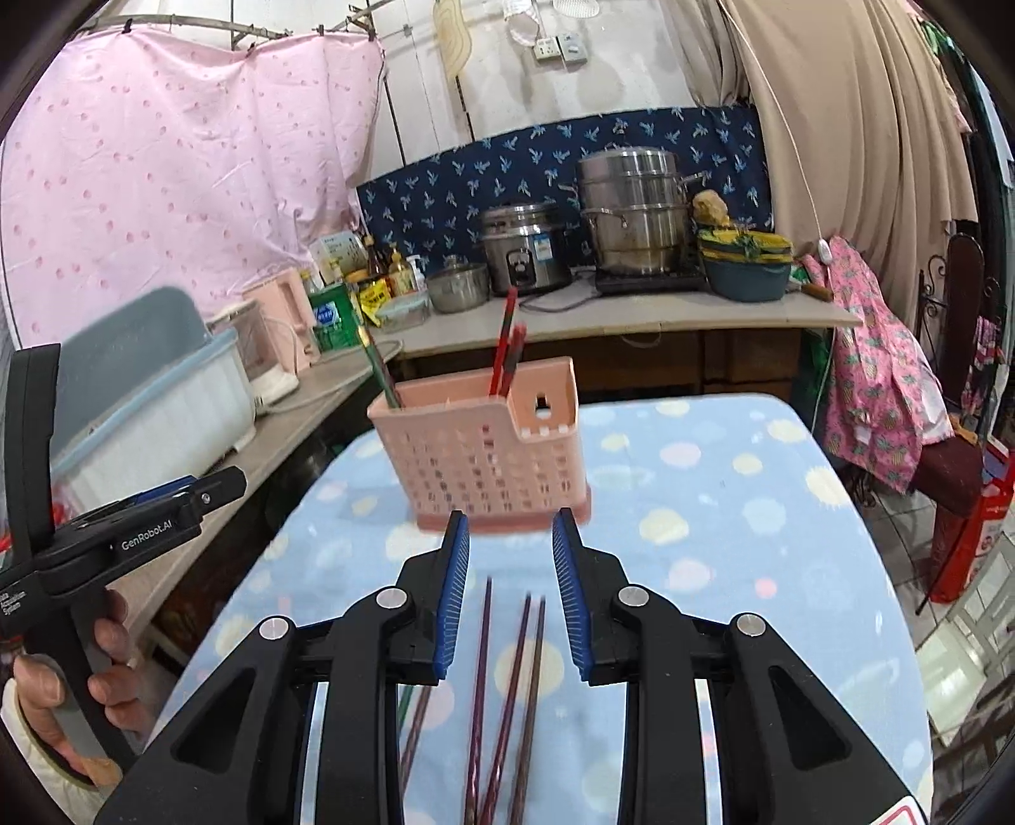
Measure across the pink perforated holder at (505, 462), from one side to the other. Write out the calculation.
True size ~ 15.8 cm
Opposite edges: (467, 372), (491, 532)
Size in pixels = sqrt((491 - 467)**2 + (532 - 372)**2) = 162 px
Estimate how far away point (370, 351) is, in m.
0.376
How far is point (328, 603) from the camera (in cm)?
33.7
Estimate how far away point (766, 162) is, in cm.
79.5
